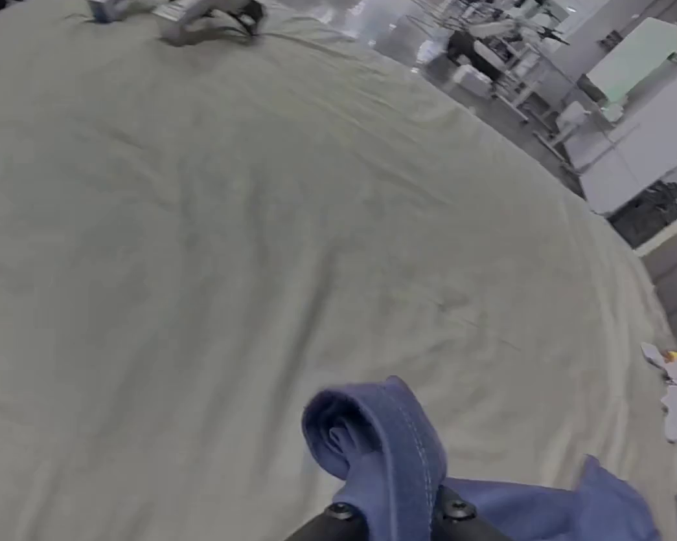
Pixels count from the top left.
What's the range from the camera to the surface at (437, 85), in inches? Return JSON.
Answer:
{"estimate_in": 107.2}
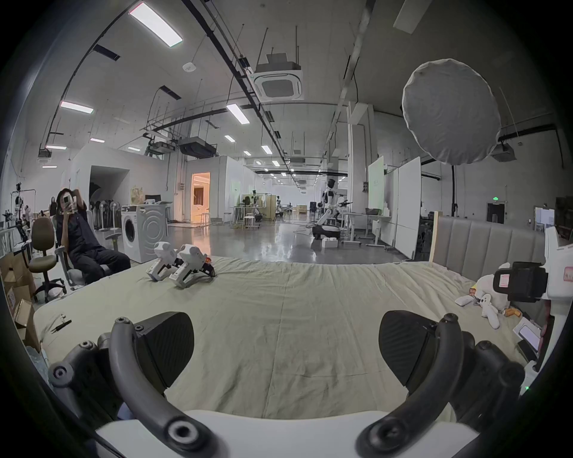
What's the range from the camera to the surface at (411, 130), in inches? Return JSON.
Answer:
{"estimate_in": 35.1}
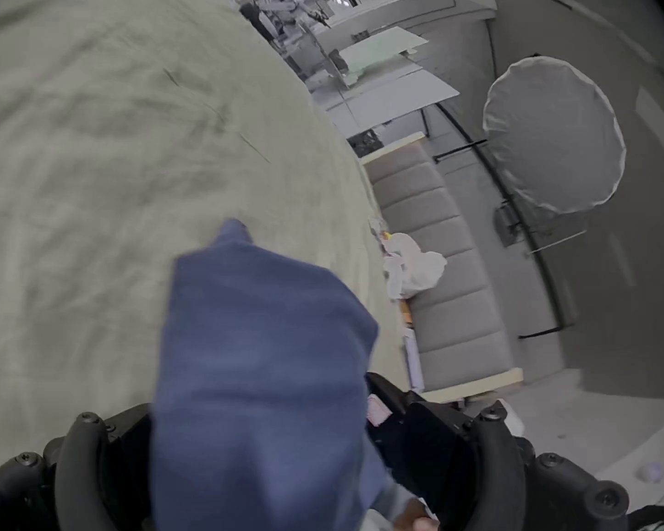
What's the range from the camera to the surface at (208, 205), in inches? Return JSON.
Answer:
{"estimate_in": 5.7}
